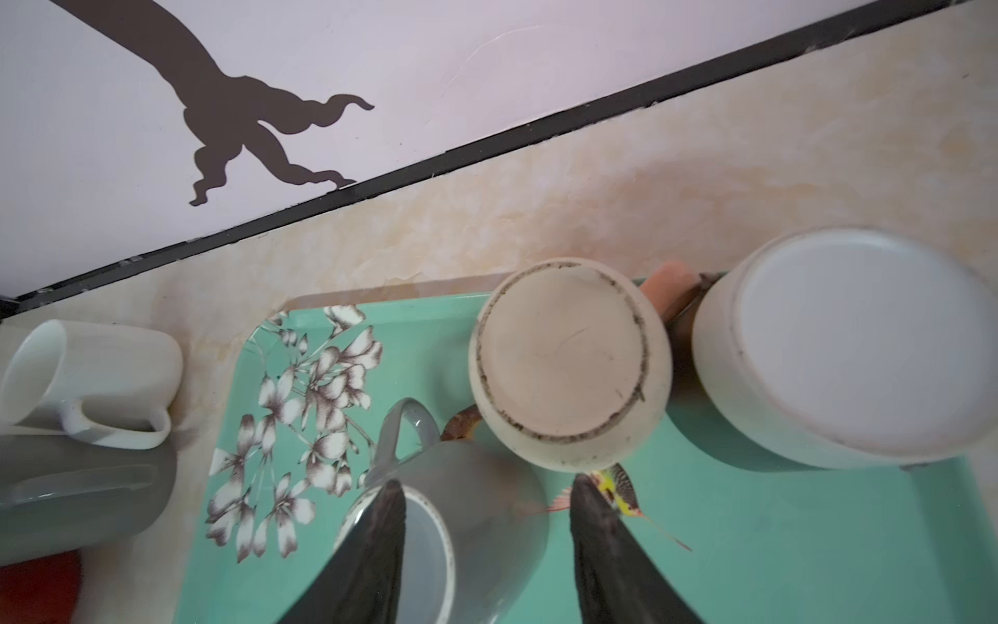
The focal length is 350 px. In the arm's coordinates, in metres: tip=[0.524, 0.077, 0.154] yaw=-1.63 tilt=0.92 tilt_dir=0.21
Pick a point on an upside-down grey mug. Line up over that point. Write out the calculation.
Upside-down grey mug: at (502, 540)
Where the gripper would land: (561, 480)
Offset right in the image ≈ -0.018 m
Offset up in the image ≈ -0.021 m
Image right, in the arm's axes = (cos(yaw), sin(yaw)) = (cos(-1.63), sin(-1.63)) = (-0.059, -0.998)
Image up, in the arm's axes = (-sin(yaw), cos(yaw)) = (0.998, -0.059)
Move = offset right × image right + offset up × image up = -0.018 × (-0.059, -0.998) + (-0.021) × (0.998, -0.059) = (-0.020, 0.019) m
New position = tip + move = (0.524, 0.077) + (-0.020, 0.019) = (0.504, 0.096) m
Length of the move = √((-0.020)² + 0.019²) = 0.028 m
Lined up before the move (within 0.02 m)? 0.028 ≥ 0.02, so no
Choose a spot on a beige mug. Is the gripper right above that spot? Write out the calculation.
Beige mug: at (566, 363)
Where the gripper would land: (561, 480)
Offset right in the image ≈ 0.021 m
Offset up in the image ≈ 0.042 m
Image right, in the arm's axes = (cos(yaw), sin(yaw)) = (cos(-1.63), sin(-1.63)) = (-0.059, -0.998)
Image up, in the arm's axes = (-sin(yaw), cos(yaw)) = (0.998, -0.059)
Move = offset right × image right + offset up × image up = 0.021 × (-0.059, -0.998) + 0.042 × (0.998, -0.059) = (0.041, -0.023) m
New position = tip + move = (0.524, 0.077) + (0.041, -0.023) = (0.565, 0.054) m
Length of the move = √(0.041² + (-0.023)²) = 0.047 m
Lined up (within 0.02 m)? 0.047 ≥ 0.02, so no
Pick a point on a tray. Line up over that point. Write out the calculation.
Tray: at (784, 540)
Where the gripper would land: (561, 480)
Offset right in the image ≈ 0.108 m
Offset up in the image ≈ -0.023 m
Image right, in the arm's axes = (cos(yaw), sin(yaw)) = (cos(-1.63), sin(-1.63)) = (-0.059, -0.998)
Image up, in the arm's axes = (-sin(yaw), cos(yaw)) = (0.998, -0.059)
Move = offset right × image right + offset up × image up = 0.108 × (-0.059, -0.998) + (-0.023) × (0.998, -0.059) = (-0.029, -0.106) m
New position = tip + move = (0.524, 0.077) + (-0.029, -0.106) = (0.495, -0.029) m
Length of the move = √((-0.029)² + (-0.106)²) = 0.110 m
Lined up before the move (within 0.02 m)? 0.110 ≥ 0.02, so no
